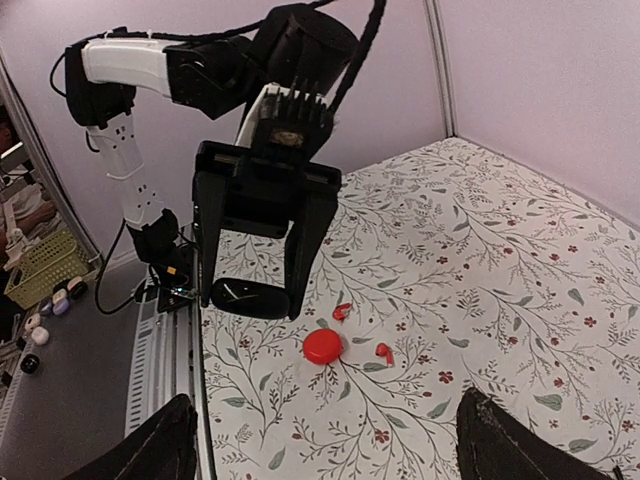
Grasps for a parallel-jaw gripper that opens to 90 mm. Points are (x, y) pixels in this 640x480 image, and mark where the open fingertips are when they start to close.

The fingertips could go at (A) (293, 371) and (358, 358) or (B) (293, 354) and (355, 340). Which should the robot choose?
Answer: B

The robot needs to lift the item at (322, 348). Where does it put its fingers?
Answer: [[298, 360], [349, 338]]

